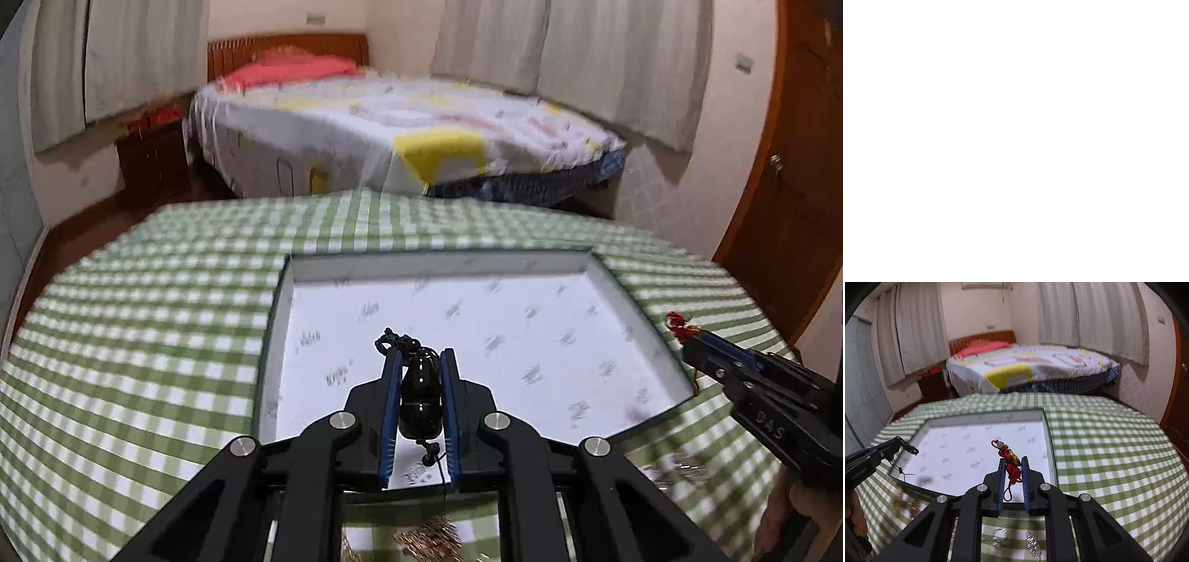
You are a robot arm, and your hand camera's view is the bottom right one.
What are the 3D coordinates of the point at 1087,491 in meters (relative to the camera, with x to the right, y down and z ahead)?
(0.115, 0.093, 0.161)

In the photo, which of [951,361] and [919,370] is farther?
[919,370]

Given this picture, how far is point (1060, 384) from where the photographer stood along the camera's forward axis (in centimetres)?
69.1

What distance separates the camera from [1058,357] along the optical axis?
0.786 metres

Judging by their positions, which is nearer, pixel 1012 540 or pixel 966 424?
pixel 1012 540

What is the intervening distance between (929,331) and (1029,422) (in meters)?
2.513

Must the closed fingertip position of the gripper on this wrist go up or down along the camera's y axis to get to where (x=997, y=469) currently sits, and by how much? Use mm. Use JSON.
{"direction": "down", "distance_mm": 30}

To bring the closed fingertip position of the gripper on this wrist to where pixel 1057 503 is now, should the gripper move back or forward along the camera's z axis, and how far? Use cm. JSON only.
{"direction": "back", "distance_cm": 7.0}

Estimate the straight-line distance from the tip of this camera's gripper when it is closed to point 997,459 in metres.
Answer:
0.110

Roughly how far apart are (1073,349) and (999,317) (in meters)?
1.854

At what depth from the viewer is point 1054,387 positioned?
67.9cm

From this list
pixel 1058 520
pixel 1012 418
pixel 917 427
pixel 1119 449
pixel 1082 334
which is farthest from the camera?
pixel 1082 334

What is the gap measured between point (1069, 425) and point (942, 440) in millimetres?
310

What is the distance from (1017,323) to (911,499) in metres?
2.971

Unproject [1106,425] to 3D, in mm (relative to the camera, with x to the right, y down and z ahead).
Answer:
(236, -12, 270)

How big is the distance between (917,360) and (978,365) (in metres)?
1.923

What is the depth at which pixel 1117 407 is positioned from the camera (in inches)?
13.72

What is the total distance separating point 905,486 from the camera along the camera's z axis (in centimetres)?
18.4

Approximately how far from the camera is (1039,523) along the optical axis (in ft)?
0.458

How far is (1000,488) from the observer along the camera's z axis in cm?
7.7

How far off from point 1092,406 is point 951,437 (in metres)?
0.427

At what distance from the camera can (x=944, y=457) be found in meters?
0.251

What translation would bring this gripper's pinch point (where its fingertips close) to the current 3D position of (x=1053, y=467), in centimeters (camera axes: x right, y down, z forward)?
(5.8, 1.7, 4.9)

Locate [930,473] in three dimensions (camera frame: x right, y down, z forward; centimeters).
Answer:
(-16.5, 8.8, 21.9)

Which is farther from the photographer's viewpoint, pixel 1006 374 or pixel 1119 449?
pixel 1006 374

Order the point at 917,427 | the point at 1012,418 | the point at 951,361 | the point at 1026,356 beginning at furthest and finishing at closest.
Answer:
the point at 951,361, the point at 1026,356, the point at 917,427, the point at 1012,418

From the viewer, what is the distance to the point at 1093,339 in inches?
40.34
